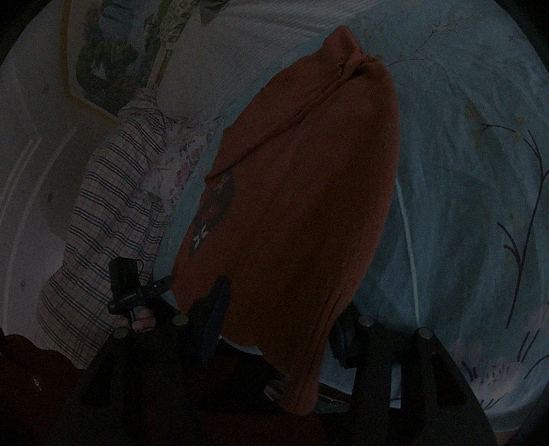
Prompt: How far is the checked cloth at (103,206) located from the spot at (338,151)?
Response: about 0.835 meters

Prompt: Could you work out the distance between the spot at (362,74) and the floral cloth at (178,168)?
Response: about 0.772 meters

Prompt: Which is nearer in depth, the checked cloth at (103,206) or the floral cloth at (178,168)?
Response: the checked cloth

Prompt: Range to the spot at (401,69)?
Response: about 0.146 meters

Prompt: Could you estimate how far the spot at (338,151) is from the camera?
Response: about 0.160 meters

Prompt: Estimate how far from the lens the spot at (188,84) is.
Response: about 0.641 meters

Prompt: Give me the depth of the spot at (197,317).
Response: about 0.081 meters

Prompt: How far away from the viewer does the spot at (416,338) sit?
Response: about 0.061 meters

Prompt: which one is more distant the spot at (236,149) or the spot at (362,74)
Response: the spot at (236,149)

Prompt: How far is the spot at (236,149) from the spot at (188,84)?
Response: about 0.506 meters

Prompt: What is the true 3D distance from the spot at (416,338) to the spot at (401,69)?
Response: about 0.244 meters

